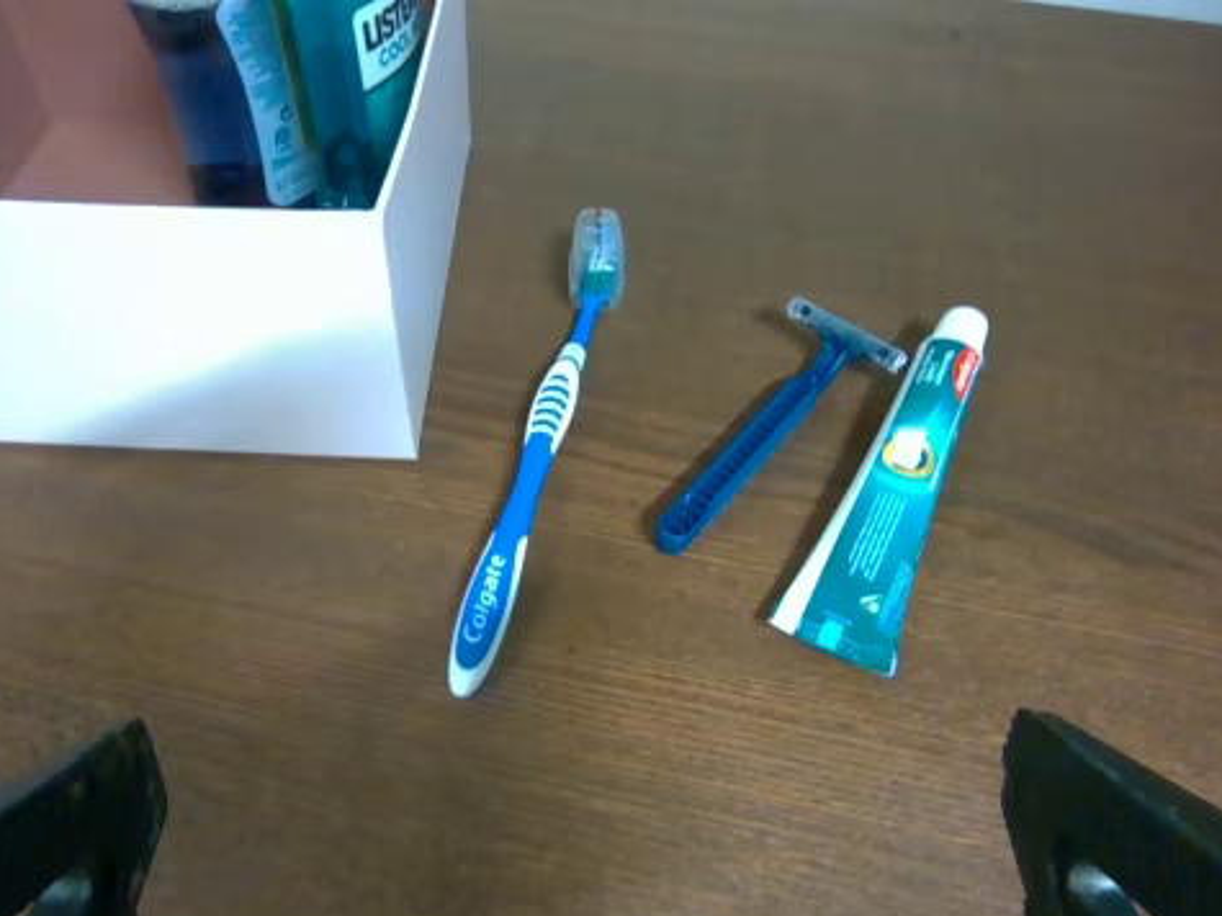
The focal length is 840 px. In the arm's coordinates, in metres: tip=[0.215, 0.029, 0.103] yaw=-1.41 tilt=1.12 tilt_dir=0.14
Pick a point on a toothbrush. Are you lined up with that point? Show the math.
Toothbrush: at (546, 441)
Where the gripper would land, going straight down: below the image
Gap right in the image: about -0.001 m
Gap up in the image: about 0.138 m
Image right, in the arm's axes = (cos(yaw), sin(yaw)) = (cos(-1.41), sin(-1.41)) = (0.160, -0.987)
Image up, in the arm's axes = (-sin(yaw), cos(yaw)) = (0.987, 0.160)
Move = gap right * image right + gap up * image up = -0.001 * (0.160, -0.987) + 0.138 * (0.987, 0.160) = (0.136, 0.023) m
Target = tip + move = (0.215, 0.029) + (0.136, 0.023) = (0.351, 0.052) m
Distance to move = sqrt(0.136^2 + 0.023^2) = 0.138 m
Lined up (within 0.02 m)? 0.138 >= 0.02, so no
